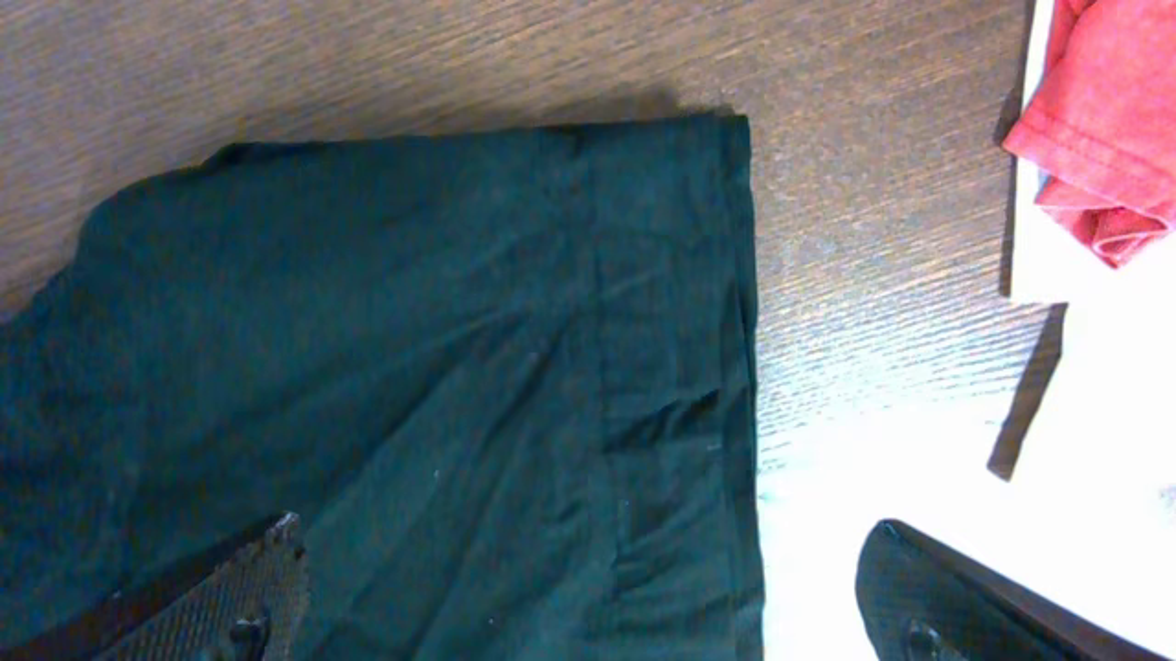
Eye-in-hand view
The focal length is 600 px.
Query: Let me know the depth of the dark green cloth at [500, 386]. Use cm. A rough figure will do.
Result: 24 centimeters
